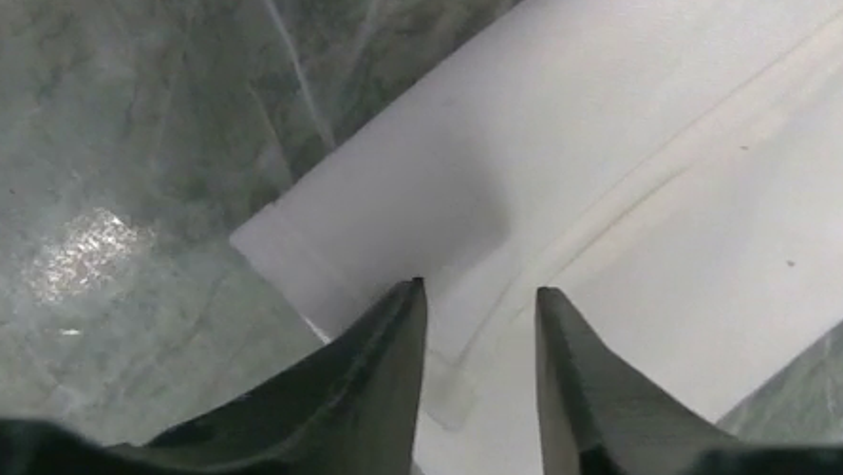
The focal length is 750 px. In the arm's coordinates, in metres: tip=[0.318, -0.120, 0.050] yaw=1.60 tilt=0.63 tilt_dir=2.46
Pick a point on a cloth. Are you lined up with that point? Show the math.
Cloth: pixel (766, 94)
Spot straight below the gripper: (428, 239)
Offset right in the image ≈ 0.102 m
Offset up in the image ≈ 0.023 m
Image right, in the arm's axes = (cos(yaw), sin(yaw)) = (cos(1.60), sin(1.60)) = (-0.029, 1.000)
Image up, in the arm's axes = (-sin(yaw), cos(yaw)) = (-1.000, -0.029)
Move = offset right × image right + offset up × image up = 0.102 × (-0.029, 1.000) + 0.023 × (-1.000, -0.029) = (-0.026, 0.101) m
Target = tip + move = (0.318, -0.120) + (-0.026, 0.101) = (0.292, -0.019) m
Length of the move = √((-0.026)² + 0.101²) = 0.104 m
Lined up (within 0.02 m)? 0.104 ≥ 0.02, so no
